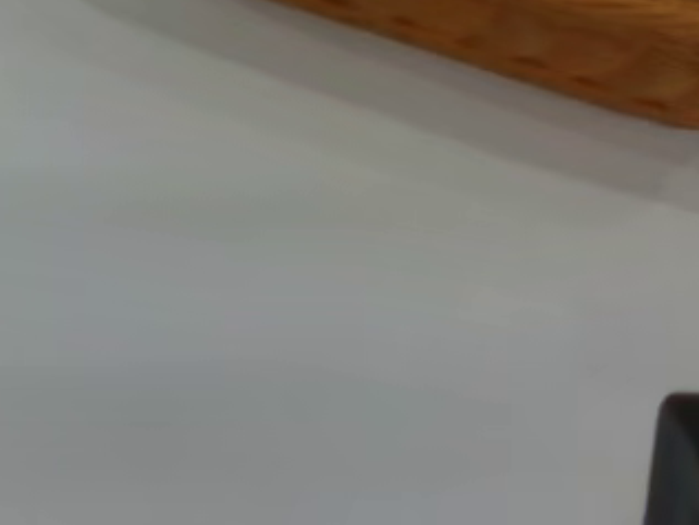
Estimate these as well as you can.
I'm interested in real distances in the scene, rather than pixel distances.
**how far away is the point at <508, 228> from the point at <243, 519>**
14.2 centimeters

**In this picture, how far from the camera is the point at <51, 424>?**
42.6 centimeters

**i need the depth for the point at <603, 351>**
47.2 centimeters

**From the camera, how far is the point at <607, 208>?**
49.6 centimeters

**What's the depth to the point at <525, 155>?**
49.8 centimeters

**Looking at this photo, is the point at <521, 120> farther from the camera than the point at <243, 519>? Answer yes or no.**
yes

